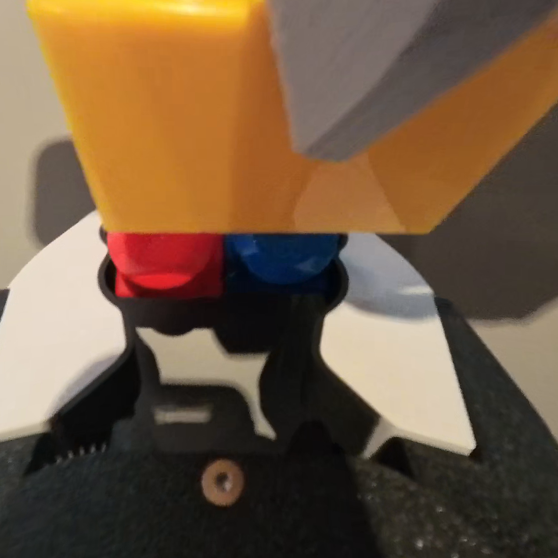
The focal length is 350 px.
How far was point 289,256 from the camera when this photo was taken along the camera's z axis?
0.084 meters

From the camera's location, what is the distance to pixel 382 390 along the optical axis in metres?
0.073

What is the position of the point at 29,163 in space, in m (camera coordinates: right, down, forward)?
(-0.107, -0.049, 0.132)

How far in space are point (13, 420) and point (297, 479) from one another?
4.7cm

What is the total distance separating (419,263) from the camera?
164mm

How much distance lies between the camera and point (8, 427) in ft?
0.184

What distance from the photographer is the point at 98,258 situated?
0.297 feet

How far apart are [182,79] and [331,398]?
64 mm

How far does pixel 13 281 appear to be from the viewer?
8.0cm

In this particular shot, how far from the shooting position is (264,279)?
9.0 centimetres

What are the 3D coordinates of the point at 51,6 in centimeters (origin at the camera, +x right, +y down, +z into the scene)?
(-2.1, -2.6, 2.8)

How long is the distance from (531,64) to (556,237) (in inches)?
6.58

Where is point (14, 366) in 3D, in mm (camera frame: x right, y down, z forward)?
(-52, 17, 64)

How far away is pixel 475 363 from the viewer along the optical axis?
0.081m

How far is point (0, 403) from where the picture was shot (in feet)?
0.192

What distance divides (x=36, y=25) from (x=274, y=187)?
3.5 cm
